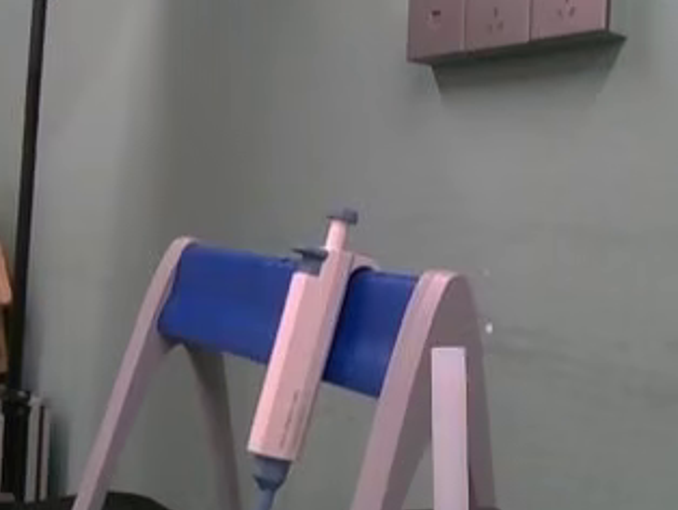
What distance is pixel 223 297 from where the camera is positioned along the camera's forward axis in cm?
59.7

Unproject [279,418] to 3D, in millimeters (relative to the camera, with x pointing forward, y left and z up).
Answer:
(471, 32, -89)

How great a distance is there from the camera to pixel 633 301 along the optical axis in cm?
76.7

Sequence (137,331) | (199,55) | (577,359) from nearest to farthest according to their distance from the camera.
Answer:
(137,331)
(577,359)
(199,55)

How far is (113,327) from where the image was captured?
1.587 metres

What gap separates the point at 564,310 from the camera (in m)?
0.825

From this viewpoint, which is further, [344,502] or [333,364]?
[344,502]

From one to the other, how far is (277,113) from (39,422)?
91.2cm

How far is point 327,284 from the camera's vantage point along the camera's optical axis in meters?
0.480

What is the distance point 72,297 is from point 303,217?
0.768m

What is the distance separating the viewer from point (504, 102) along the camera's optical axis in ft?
2.917

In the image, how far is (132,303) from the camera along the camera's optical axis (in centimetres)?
153.6

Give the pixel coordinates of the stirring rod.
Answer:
(450, 433)

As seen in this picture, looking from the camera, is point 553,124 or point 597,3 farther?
point 553,124

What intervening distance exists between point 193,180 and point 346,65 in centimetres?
39.5

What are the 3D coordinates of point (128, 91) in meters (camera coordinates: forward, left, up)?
(1.567, 0.381, 0.298)

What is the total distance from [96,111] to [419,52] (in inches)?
36.39

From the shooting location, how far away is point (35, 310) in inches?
74.22
